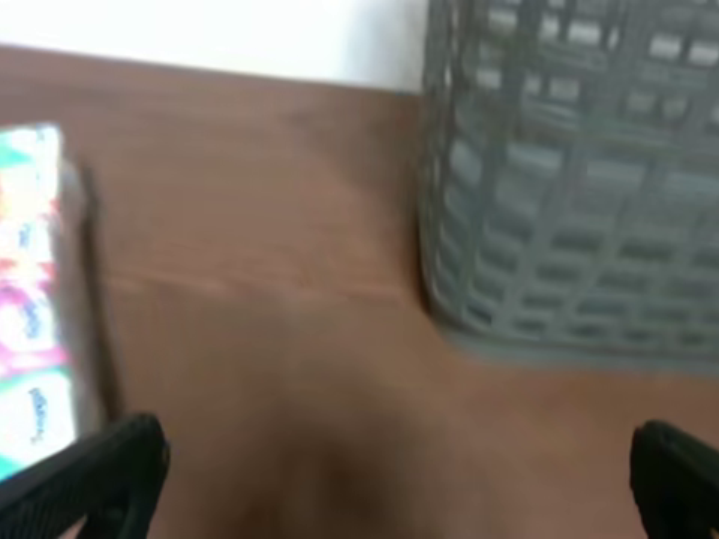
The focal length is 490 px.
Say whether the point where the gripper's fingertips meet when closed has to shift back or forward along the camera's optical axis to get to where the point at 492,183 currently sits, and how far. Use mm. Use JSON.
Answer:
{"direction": "forward", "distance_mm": 113}

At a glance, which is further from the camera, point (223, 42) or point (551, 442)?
point (223, 42)

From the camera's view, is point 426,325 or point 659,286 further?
point 426,325

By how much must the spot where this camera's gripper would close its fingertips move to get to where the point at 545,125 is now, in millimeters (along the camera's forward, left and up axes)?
(82, -63, 88)

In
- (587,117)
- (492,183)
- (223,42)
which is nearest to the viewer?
(587,117)

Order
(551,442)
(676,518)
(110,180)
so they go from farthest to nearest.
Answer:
(110,180), (551,442), (676,518)

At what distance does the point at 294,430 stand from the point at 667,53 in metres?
0.241

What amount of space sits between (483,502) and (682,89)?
21.1 cm

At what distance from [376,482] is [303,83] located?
477mm

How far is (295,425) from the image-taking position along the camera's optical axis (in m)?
0.273

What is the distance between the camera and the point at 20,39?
575 millimetres

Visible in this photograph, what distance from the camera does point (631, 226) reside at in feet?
0.674

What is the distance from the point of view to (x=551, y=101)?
6.69 inches

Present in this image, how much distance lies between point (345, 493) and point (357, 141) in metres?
0.352

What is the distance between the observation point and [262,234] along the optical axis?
1.260ft

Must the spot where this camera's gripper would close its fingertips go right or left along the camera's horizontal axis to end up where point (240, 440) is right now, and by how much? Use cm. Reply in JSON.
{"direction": "left", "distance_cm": 7.0}

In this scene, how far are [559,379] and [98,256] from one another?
0.325 metres

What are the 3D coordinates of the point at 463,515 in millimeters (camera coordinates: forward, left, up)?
(243, -53, -126)

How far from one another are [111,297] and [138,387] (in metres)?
0.075

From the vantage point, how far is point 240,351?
1.003ft

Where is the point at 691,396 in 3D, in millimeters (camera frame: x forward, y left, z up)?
(306, -222, -85)

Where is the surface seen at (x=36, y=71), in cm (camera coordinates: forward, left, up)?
(54.0, 34.1, 21.0)

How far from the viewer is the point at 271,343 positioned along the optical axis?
0.311 meters

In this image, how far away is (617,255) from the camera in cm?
22.1

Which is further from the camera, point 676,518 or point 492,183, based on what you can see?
point 492,183

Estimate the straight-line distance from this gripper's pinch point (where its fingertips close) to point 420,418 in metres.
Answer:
0.196

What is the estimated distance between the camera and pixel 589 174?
187 mm
